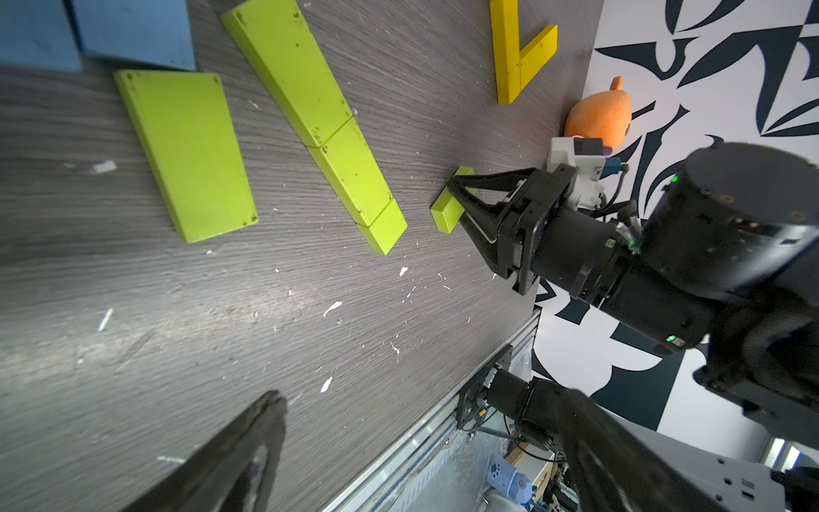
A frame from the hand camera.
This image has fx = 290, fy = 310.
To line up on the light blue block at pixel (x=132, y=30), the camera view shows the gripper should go up.
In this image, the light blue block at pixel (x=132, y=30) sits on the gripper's left.
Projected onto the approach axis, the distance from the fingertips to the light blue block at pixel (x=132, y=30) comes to 0.053 m.
